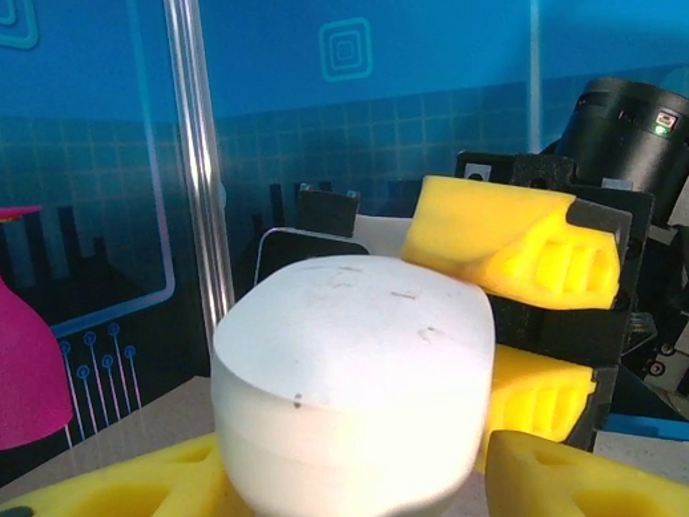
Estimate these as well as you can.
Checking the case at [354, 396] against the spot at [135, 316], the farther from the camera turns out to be the spot at [135, 316].
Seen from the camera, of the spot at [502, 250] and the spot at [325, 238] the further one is the spot at [325, 238].
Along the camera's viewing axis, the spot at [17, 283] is 60.2 cm out.
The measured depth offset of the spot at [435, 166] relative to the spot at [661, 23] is 13.8 cm.
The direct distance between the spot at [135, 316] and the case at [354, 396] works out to 75.4 cm.
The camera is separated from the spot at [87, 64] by 67.5 cm.
